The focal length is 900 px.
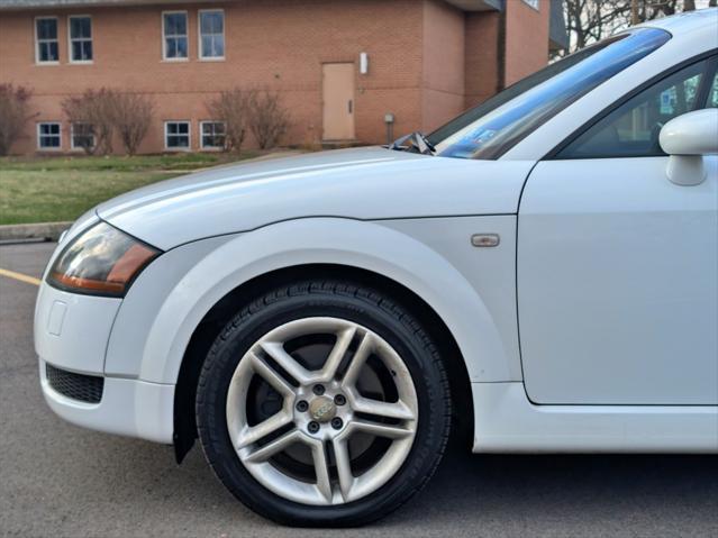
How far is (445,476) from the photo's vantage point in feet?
11.5

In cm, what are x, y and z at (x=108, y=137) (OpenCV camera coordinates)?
(-769, -403, 2757)

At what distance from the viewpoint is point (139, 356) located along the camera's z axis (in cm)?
293

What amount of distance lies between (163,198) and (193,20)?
86.1 ft

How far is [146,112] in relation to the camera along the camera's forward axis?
27.7 m

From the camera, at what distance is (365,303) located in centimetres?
290

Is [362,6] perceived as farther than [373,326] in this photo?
Yes

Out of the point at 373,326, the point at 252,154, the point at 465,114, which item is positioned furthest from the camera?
the point at 252,154

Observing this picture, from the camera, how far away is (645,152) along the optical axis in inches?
117

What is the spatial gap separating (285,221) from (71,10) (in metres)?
28.4

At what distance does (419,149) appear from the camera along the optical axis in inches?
140

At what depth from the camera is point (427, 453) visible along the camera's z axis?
296 cm

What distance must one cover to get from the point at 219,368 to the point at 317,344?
1.08 feet

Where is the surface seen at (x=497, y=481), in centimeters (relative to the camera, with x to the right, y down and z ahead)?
(53, 82, 347)

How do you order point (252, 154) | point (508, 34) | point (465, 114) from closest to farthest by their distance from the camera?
point (465, 114) → point (252, 154) → point (508, 34)

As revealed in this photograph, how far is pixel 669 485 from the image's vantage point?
135 inches

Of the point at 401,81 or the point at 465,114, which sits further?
the point at 401,81

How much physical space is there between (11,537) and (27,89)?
2867 cm

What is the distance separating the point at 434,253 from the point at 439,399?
48cm

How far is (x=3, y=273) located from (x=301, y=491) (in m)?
6.36

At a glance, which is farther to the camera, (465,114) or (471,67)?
(471,67)

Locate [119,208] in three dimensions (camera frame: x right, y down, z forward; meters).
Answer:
(-0.86, -0.22, 3.22)

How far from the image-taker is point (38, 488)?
3452 millimetres
